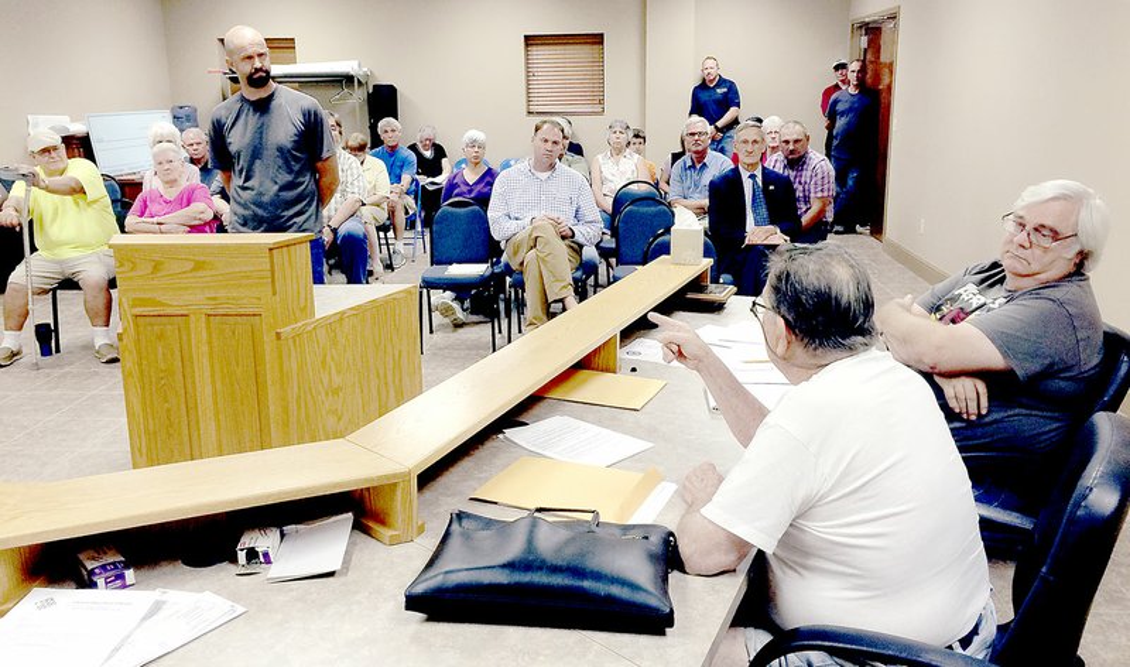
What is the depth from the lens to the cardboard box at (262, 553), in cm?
146.8
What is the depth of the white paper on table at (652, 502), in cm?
173.1
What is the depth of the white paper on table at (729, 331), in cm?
306.4
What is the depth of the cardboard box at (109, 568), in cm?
138.5
